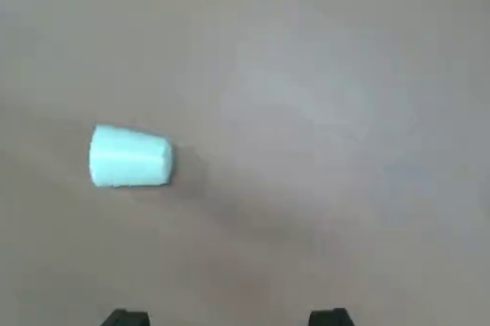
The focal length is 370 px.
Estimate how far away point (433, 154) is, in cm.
47.5
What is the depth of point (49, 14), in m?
0.47
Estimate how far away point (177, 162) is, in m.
0.49
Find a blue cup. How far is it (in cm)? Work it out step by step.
Position in the image: (127, 158)
Edge pixels: (90, 155), (172, 155)
Size in the image = 172 - 90 = 82 px
Real size ≈ 9.4 cm
Distance = focal length * real size / size in the image = 370 * 9.4 / 82 = 42.4 cm
